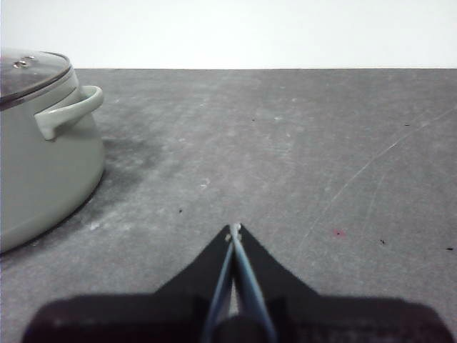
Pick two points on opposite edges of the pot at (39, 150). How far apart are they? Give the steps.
Actual size ≈ 19.0 cm
Edges: (52, 53), (52, 227)
Size in the image = 227 − 53 = 174 px
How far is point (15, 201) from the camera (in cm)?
26.9
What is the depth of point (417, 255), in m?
0.266
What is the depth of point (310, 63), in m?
0.730
